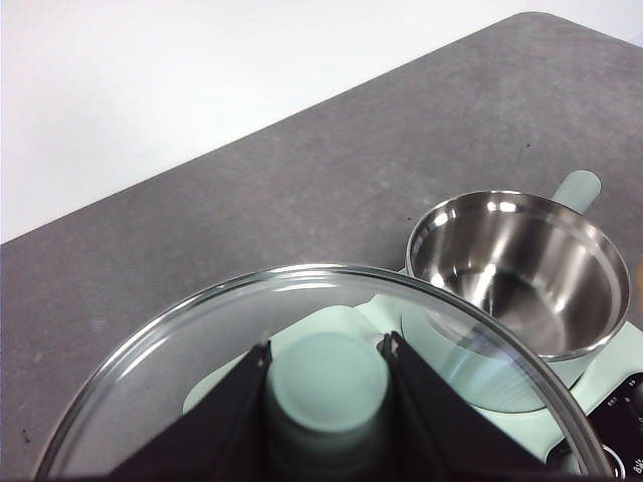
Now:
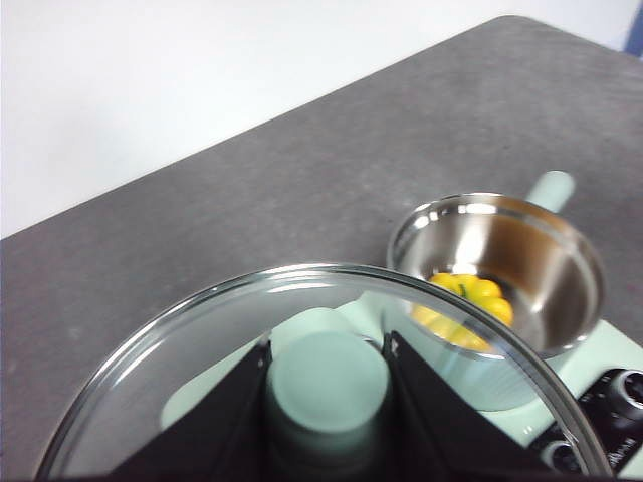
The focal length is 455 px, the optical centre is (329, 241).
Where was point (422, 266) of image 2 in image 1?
[441, 264]
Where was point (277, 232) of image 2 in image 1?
[296, 228]
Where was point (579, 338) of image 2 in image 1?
[602, 340]
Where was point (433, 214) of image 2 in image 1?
[453, 211]
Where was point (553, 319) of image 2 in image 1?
[575, 320]
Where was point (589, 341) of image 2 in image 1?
[614, 344]
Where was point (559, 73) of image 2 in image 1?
[582, 71]
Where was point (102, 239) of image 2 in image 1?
[125, 233]
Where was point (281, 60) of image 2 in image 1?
[301, 57]
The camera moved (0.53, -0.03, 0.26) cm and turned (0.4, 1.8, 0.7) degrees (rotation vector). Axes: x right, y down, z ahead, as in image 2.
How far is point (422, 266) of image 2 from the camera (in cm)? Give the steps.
In image 1: (441, 264)
Lens distortion: small
Without the rotation = (441, 264) rotated by (-0.4, -1.8, -0.7) degrees = (426, 266)
Shift in x = 426 - 422 = 4 px, too small to triangulate
Depth ≈ 39.3 cm
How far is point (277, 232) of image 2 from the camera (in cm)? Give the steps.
In image 1: (296, 228)
Lens distortion: small
Without the rotation = (296, 228) rotated by (-0.4, -1.8, -0.7) degrees = (281, 232)
Shift in x = 281 - 277 = 4 px, too small to triangulate
Depth ≈ 56.8 cm
